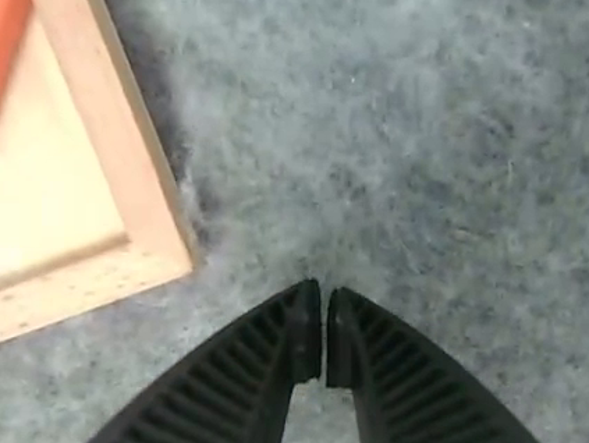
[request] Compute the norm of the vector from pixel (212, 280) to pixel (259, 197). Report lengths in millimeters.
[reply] 20
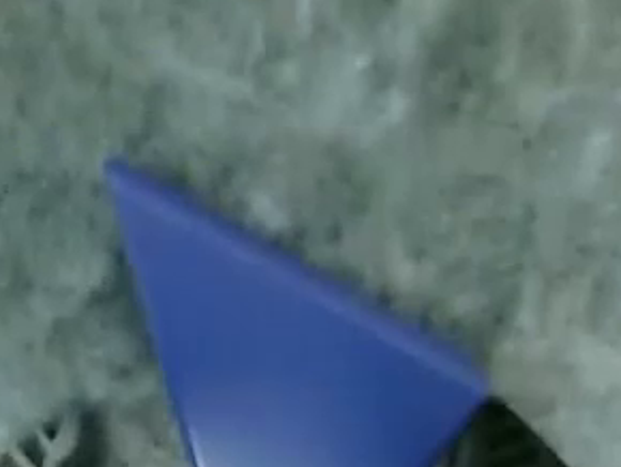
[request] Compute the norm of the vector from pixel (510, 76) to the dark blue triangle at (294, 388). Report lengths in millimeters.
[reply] 41
